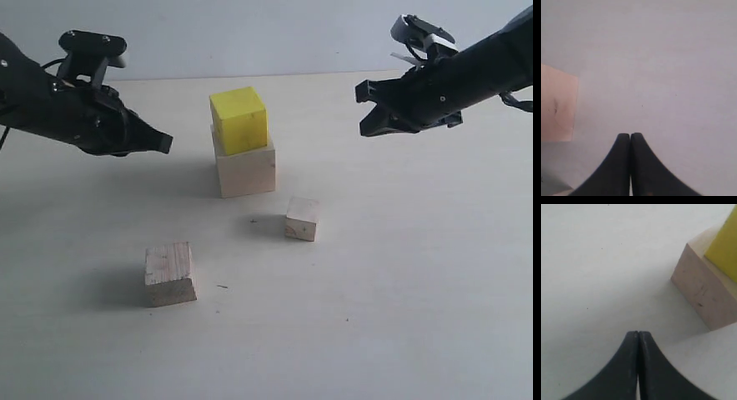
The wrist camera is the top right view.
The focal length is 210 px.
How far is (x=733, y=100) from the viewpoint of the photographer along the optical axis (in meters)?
0.186

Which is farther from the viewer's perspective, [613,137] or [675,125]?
[613,137]

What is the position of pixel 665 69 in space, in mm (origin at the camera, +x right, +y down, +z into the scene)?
(27, -29, 218)

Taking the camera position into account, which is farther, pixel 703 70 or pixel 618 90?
pixel 618 90

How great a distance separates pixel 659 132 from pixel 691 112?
0.120 ft

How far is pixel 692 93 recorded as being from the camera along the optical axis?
202 millimetres

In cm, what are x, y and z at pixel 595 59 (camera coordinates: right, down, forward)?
(-5.4, -4.9, 26.0)

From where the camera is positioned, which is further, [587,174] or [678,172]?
[587,174]

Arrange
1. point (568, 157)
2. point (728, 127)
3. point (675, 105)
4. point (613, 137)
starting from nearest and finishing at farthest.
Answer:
point (728, 127) → point (675, 105) → point (613, 137) → point (568, 157)

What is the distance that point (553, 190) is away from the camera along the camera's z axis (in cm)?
25.6

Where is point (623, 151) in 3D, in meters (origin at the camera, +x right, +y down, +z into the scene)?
(-0.007, 0.024, 0.094)

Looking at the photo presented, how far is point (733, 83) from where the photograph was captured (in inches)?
7.43

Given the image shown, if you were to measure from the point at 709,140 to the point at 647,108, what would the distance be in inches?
2.59

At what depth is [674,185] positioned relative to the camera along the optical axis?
7.0 centimetres

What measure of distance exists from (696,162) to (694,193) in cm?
13.3

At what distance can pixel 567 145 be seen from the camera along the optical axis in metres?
0.257

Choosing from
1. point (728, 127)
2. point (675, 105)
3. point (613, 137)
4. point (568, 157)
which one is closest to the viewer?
point (728, 127)

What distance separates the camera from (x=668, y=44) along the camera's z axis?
221mm

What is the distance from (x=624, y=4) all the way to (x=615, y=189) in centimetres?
23.6

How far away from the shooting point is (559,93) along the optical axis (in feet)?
0.790

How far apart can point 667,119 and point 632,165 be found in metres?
0.115

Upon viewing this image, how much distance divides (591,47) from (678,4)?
0.117 meters

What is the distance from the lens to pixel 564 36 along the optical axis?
0.290 meters
